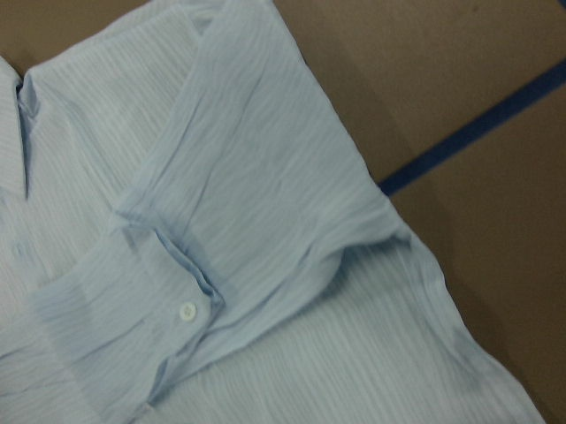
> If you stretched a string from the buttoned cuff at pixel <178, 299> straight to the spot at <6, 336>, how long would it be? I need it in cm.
Approx. 17.6 centimeters.
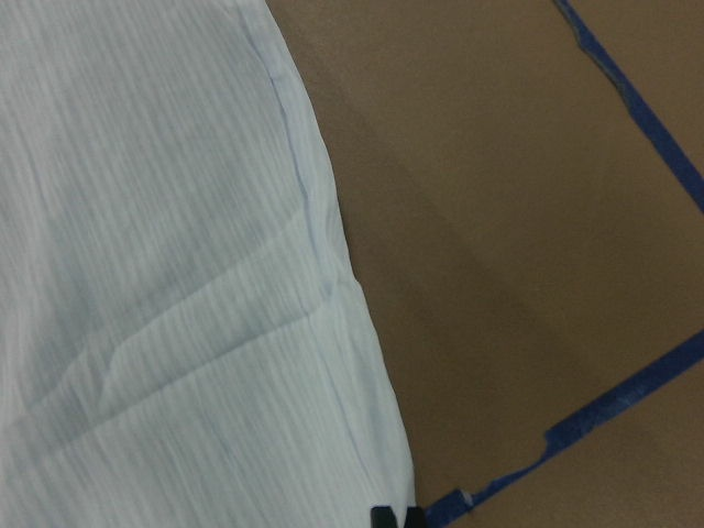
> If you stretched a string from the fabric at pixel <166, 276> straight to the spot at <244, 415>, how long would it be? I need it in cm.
Approx. 7.0 centimeters.
